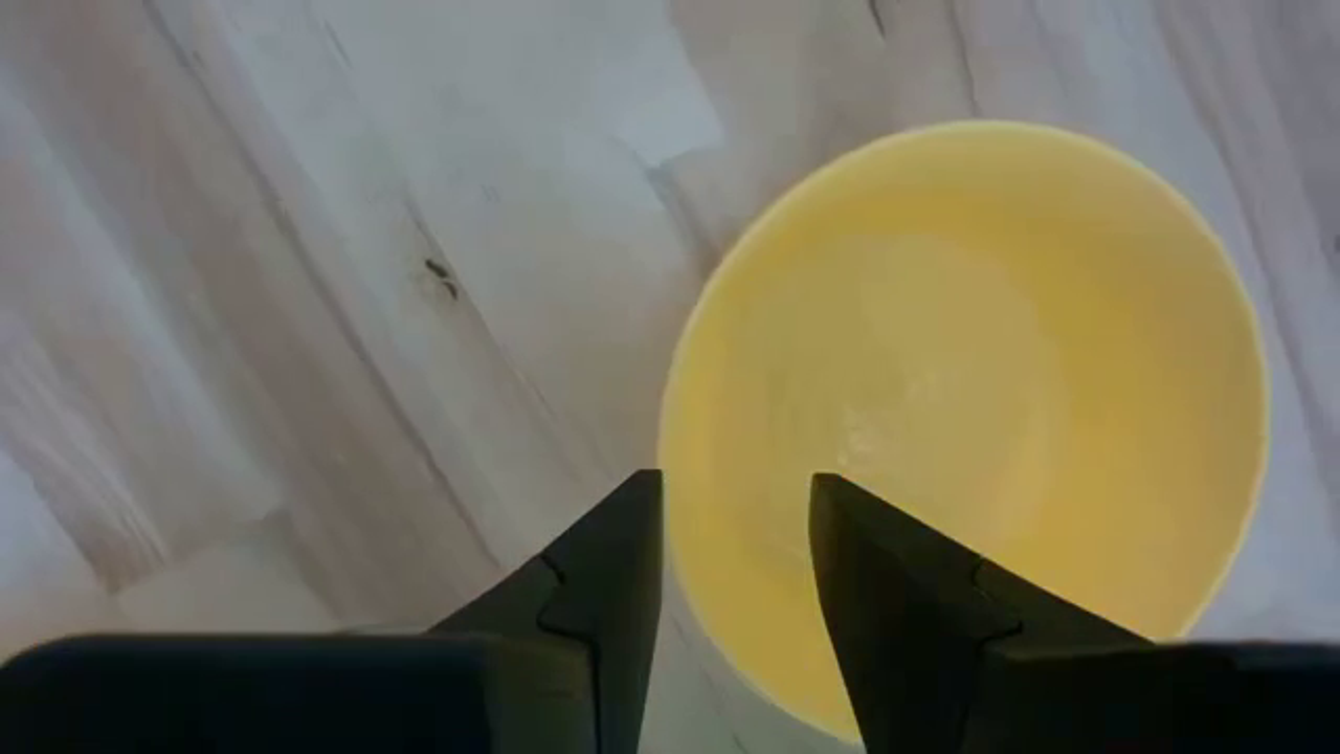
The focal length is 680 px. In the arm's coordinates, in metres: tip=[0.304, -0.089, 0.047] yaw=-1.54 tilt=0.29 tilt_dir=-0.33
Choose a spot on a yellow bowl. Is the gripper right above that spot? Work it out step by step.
Yellow bowl: pixel (970, 342)
Going straight down, the gripper lands at: (697, 438)
Offset right in the picture ~ 0.071 m
Offset up in the picture ~ 0.023 m
Picture right, in the arm's axes = (cos(yaw), sin(yaw)) = (cos(-1.54), sin(-1.54)) = (0.031, -1.000)
Picture up, in the arm's axes = (-sin(yaw), cos(yaw)) = (1.000, 0.031)
Move = offset right * picture right + offset up * picture up = 0.071 * (0.031, -1.000) + 0.023 * (1.000, 0.031) = (0.025, -0.070) m
New position = tip + move = (0.304, -0.089) + (0.025, -0.070) = (0.329, -0.159) m
Length of the move = sqrt(0.025**2 + (-0.070)**2) = 0.074 m
Lined up (within 0.02 m)? 0.074 >= 0.02, so no
